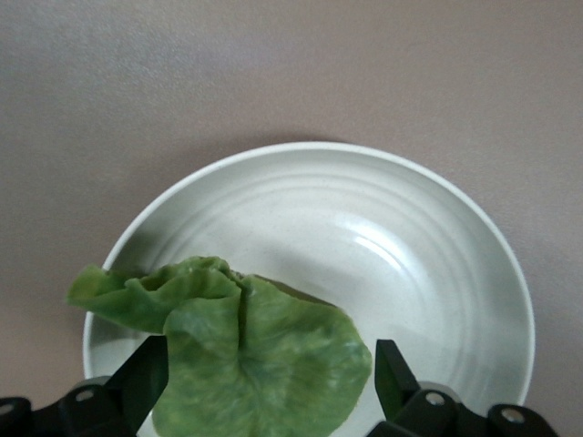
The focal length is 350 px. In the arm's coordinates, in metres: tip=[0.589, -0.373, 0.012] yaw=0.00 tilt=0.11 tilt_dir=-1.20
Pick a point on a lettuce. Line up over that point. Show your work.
Lettuce: at (247, 350)
Where the gripper would land: (272, 355)
Gap right in the picture ≈ -0.011 m
Gap up in the picture ≈ 0.009 m
Picture right, in the arm's axes = (cos(yaw), sin(yaw)) = (cos(0.00), sin(0.00)) = (1.000, 0.000)
Picture up, in the arm's axes = (-sin(yaw), cos(yaw)) = (0.000, 1.000)
Move = gap right × picture right + gap up × picture up = -0.011 × (1.000, 0.000) + 0.009 × (0.000, 1.000) = (-0.011, 0.009) m
Target = tip + move = (0.589, -0.373) + (-0.011, 0.009) = (0.578, -0.364) m
Distance to move = √((-0.011)² + 0.009²) = 0.014 m
Lined up to begin with (within 0.02 m)? 0.014 < 0.02, so yes
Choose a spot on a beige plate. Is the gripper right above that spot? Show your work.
Beige plate: at (410, 247)
Where the gripper would land: (272, 355)
Gap right in the picture ≈ 0.066 m
Gap up in the picture ≈ 0.048 m
Picture right, in the arm's axes = (cos(yaw), sin(yaw)) = (cos(0.00), sin(0.00)) = (1.000, 0.000)
Picture up, in the arm's axes = (-sin(yaw), cos(yaw)) = (0.000, 1.000)
Move = gap right × picture right + gap up × picture up = 0.066 × (1.000, 0.000) + 0.048 × (0.000, 1.000) = (0.066, 0.048) m
Target = tip + move = (0.589, -0.373) + (0.066, 0.048) = (0.655, -0.325) m
Distance to move = √(0.066² + 0.048²) = 0.082 m
Lined up (within 0.02 m)? 0.082 ≥ 0.02, so no
